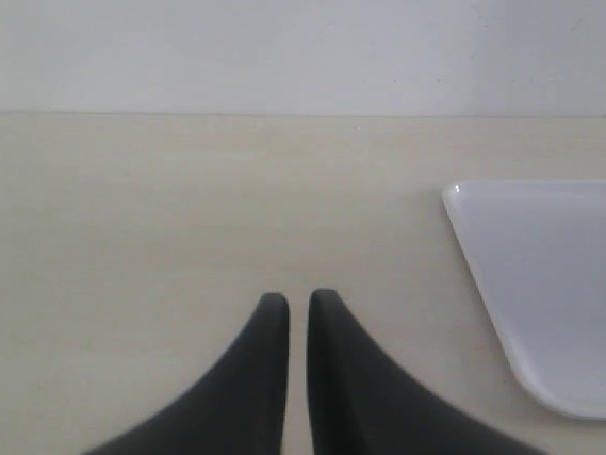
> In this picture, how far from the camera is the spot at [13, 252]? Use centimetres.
45.2 centimeters
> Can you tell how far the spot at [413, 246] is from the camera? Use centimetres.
45.3 centimeters
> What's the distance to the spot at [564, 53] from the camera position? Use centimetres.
63.0 centimeters
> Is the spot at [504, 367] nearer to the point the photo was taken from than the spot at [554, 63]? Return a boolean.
True
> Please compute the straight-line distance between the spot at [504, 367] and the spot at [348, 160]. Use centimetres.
30.1 centimeters
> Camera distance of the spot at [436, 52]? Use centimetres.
63.5 centimeters
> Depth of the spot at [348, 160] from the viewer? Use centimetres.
58.7 centimeters
